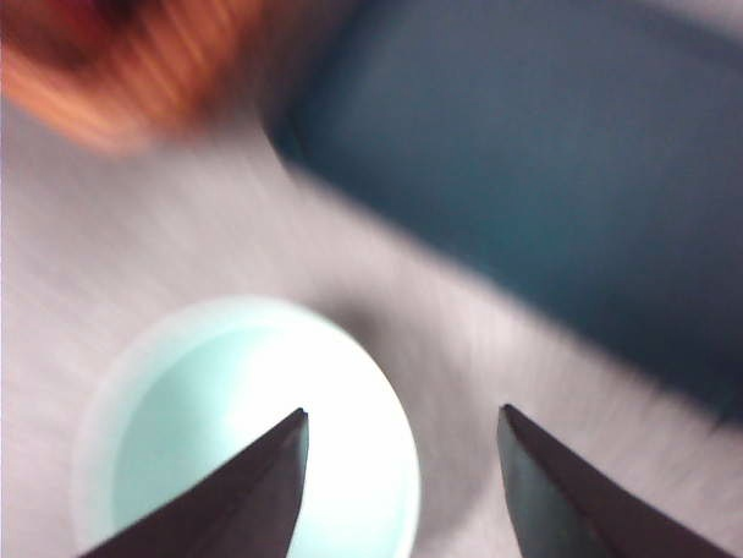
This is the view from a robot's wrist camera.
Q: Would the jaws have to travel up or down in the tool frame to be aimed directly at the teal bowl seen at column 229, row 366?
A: down
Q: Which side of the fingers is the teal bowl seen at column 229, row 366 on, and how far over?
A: 7.1 centimeters left
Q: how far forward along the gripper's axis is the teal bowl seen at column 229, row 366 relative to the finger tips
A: ~9.5 centimeters
